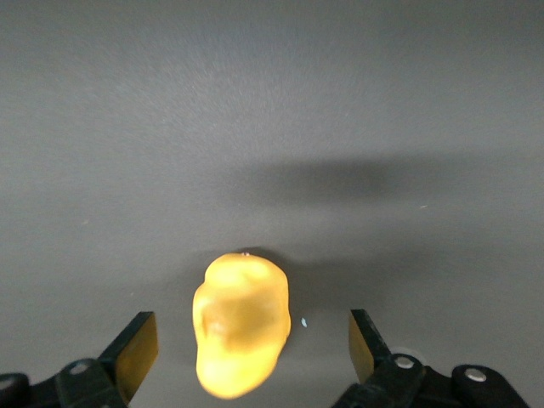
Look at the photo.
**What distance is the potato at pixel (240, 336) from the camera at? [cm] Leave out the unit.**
18.8

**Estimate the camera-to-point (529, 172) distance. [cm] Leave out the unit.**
21.7

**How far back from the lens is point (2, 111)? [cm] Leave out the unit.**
22.0

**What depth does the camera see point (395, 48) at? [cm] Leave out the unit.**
20.4

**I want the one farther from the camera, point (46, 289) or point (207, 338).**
point (46, 289)

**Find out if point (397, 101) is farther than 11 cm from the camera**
Yes.

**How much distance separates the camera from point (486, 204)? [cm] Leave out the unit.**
22.2

